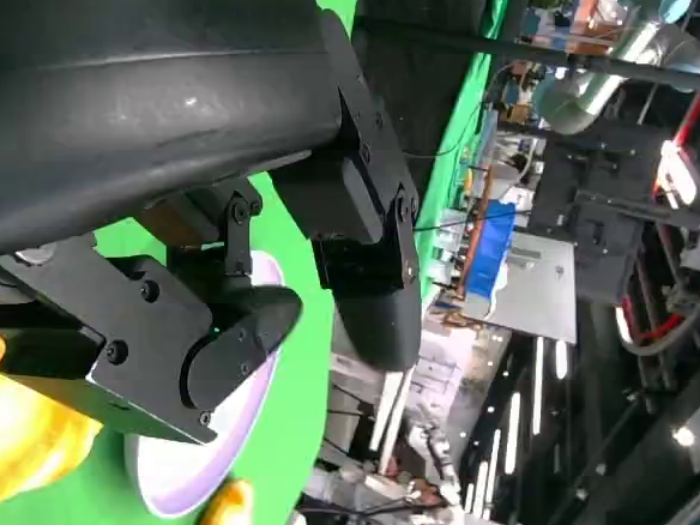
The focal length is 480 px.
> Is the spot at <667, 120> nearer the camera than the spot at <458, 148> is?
no
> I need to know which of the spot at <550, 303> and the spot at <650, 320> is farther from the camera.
the spot at <650, 320>
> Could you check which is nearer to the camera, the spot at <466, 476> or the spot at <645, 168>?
the spot at <645, 168>
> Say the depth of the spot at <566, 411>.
17.3 ft
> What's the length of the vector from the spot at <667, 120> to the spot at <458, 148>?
14.0 ft
